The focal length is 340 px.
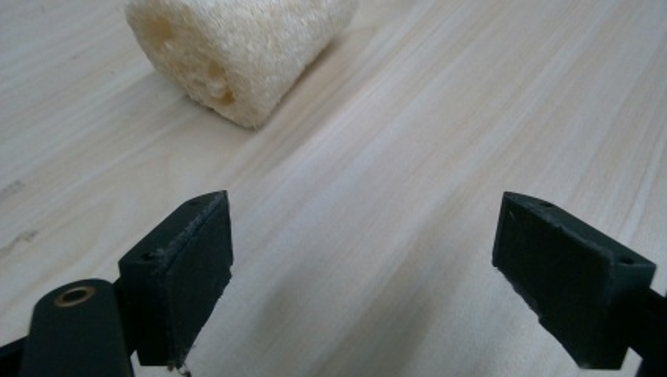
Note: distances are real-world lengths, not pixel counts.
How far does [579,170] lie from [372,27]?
0.131 metres

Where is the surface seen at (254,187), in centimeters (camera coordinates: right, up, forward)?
(-3.4, 0.0, 14.7)

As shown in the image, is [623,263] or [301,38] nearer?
[623,263]

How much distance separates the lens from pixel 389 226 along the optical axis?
5.48 inches

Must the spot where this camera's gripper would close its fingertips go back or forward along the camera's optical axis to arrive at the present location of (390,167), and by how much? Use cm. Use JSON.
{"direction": "forward", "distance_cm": 3.9}

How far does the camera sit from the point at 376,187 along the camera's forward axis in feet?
0.483

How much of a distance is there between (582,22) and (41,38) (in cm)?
31.5

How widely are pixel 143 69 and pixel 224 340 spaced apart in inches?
5.73

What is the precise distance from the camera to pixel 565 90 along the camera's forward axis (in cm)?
17.6

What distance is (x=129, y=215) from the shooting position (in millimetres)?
141

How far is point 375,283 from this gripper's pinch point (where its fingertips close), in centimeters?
3.2

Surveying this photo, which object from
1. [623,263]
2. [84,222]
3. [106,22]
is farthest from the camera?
[106,22]

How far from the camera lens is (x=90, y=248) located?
13.4 cm

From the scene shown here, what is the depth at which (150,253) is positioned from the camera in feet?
0.212

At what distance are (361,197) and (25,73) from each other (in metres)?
0.189

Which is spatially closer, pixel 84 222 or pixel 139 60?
pixel 84 222

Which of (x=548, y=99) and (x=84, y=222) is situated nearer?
(x=84, y=222)

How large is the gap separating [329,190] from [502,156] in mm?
81

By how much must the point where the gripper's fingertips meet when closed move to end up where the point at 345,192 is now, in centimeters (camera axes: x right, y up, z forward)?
(-0.5, 0.6, 3.3)

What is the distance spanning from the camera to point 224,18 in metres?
0.115

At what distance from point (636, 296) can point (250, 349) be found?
0.107m

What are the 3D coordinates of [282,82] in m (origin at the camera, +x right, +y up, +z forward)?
(-0.021, 0.044, 0.139)

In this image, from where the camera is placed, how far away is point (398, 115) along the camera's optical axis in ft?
0.546

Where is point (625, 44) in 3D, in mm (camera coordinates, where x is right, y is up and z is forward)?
(166, 82, 193)

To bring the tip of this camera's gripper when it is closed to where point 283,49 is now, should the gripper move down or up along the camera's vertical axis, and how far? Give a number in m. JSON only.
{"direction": "up", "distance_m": 0.061}

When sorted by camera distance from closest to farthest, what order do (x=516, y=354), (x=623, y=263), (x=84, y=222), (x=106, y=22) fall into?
1. (x=623, y=263)
2. (x=516, y=354)
3. (x=84, y=222)
4. (x=106, y=22)

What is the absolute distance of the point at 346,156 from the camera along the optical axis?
0.155m
